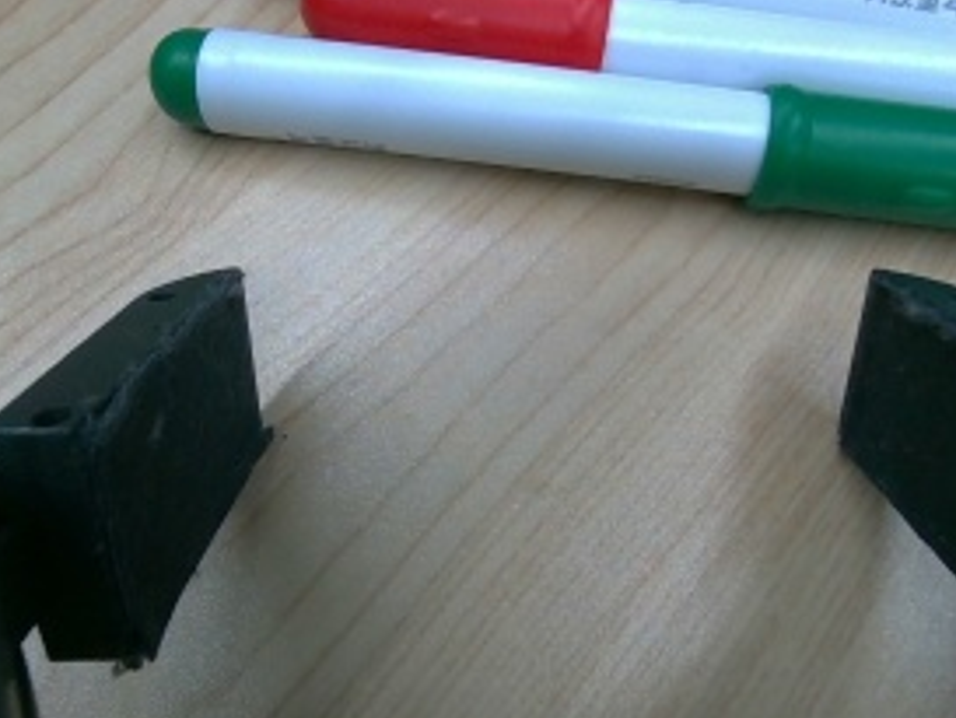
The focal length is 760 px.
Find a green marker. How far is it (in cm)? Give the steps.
Position in the image: (800, 152)
Edge pixels: (623, 176), (633, 79)
Apparent span = sqrt((633 - 623)**2 + (176 - 79)**2) = 98 px
True span ~ 1.4 cm
Depth = focal length * true span / apparent span = 760 * 1.4 / 98 = 10.9 cm
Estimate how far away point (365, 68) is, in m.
0.11
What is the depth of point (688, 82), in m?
0.11
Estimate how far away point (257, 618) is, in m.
0.09
